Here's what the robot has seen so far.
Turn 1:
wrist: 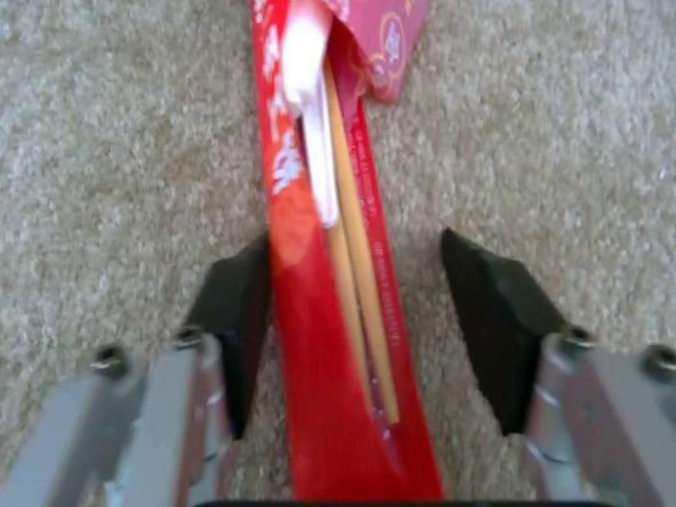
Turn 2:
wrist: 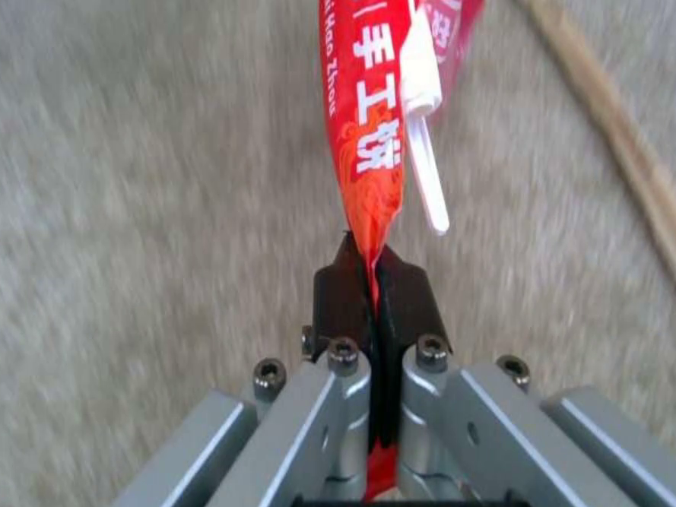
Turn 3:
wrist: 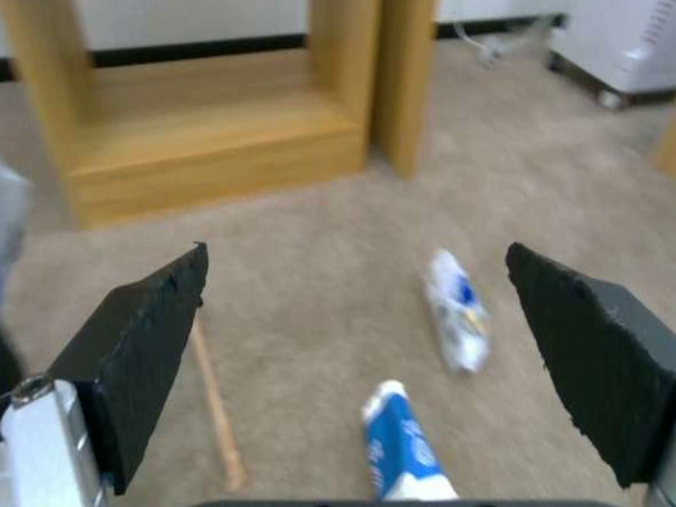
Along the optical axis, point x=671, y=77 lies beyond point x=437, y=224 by 0.302 meters.
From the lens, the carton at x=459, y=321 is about 0.573 meters away.
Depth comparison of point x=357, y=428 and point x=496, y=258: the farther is point x=496, y=258.
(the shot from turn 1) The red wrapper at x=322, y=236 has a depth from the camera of 0.114 meters.
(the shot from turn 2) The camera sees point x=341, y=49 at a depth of 0.135 meters.
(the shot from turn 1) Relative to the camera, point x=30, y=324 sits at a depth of 0.123 meters.
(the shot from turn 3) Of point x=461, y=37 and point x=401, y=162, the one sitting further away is point x=461, y=37.
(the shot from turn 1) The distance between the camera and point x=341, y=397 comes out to 0.105 meters.
